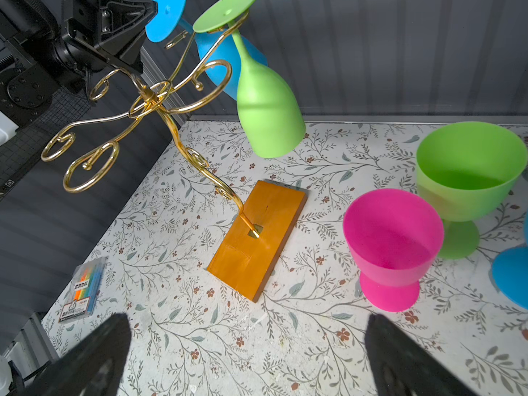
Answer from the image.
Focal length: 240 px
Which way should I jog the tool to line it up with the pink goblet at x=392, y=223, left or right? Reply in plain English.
Going by the photo, right.

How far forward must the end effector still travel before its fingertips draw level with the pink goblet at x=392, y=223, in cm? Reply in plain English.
Still 17.1 cm.

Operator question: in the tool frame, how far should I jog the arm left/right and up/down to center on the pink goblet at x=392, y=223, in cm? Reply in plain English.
It's 17.0 cm to the right and 7.3 cm down in the gripper's frame.

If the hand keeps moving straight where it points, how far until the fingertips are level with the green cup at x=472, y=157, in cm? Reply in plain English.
The green cup at x=472, y=157 is 19.7 cm ahead.

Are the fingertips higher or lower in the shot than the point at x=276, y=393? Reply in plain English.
In the shot, the fingertips appear higher than the point at x=276, y=393.

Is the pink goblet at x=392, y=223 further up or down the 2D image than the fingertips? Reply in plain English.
The pink goblet at x=392, y=223 is further up in the 2D image.

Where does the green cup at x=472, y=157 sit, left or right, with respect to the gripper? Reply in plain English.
The green cup at x=472, y=157? right.

